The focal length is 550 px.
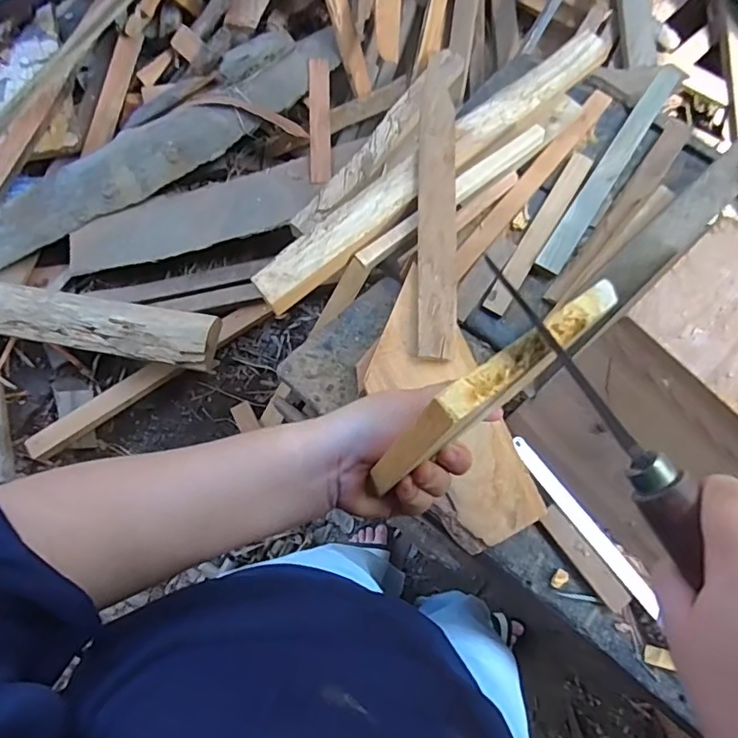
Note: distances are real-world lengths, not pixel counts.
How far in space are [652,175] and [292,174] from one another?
31.80 inches

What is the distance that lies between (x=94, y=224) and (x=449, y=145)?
0.933 metres

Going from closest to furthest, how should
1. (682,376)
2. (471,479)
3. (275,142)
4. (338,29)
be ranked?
(682,376) < (471,479) < (338,29) < (275,142)

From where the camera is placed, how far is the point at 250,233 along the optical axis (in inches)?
49.28

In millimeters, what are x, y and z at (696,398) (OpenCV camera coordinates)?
(332, 30, 556)

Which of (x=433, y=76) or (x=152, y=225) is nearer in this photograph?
(x=433, y=76)

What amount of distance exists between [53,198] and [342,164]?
0.692 meters

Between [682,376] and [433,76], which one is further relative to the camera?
[433,76]

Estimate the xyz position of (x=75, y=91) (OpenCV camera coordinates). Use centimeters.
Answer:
(-75.0, -70.9, 139.6)

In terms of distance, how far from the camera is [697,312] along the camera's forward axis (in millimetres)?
563

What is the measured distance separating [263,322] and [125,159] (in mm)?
497

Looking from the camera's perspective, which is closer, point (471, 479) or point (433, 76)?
point (471, 479)

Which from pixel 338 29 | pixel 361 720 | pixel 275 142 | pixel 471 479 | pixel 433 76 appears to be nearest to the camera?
pixel 361 720

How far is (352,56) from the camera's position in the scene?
1308 millimetres

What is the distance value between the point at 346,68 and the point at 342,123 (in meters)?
0.121

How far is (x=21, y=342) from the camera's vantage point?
51.09 inches

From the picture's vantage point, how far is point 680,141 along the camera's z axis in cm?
76.9

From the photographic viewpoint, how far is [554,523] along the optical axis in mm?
660

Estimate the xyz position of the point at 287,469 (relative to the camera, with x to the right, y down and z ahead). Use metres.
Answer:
(-0.050, 0.061, 0.331)

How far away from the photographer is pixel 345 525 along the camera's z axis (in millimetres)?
1270

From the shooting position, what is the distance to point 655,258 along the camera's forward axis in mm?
681

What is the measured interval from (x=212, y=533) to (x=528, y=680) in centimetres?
112.3

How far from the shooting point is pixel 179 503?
0.320 metres
